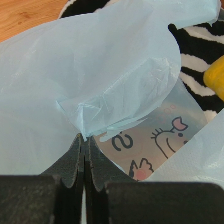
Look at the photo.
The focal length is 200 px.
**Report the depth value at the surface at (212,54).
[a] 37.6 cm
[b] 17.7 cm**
a

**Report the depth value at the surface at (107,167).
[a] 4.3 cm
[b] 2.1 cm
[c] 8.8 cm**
c

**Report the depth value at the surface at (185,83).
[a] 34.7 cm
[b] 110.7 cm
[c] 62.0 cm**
a

